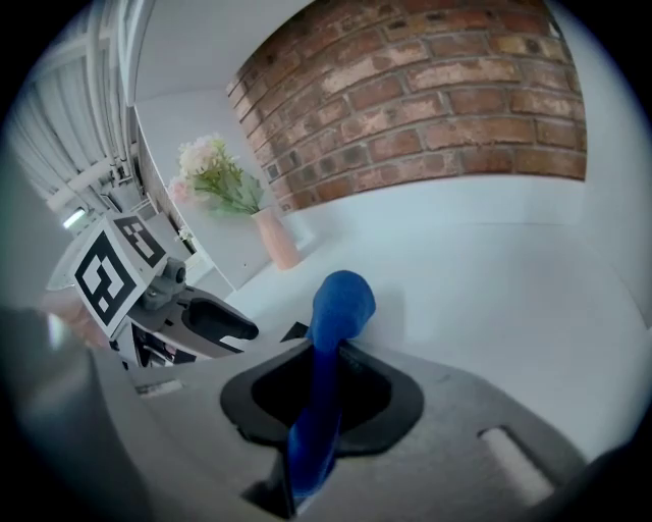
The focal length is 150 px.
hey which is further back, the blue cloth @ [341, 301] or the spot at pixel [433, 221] the spot at pixel [433, 221]
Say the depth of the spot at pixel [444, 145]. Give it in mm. roughly 215 mm
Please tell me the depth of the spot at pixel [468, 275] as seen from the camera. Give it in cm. roughly 14.4 cm
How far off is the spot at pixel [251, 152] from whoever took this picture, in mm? roughly 343 mm
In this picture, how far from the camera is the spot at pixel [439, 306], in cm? roughly 13.5 cm
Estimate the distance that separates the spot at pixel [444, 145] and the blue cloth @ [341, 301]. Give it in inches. roughly 13.8 in
